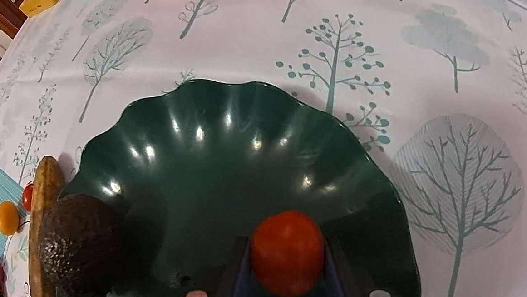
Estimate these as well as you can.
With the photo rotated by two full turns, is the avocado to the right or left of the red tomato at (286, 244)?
left
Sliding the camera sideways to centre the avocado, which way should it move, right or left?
left
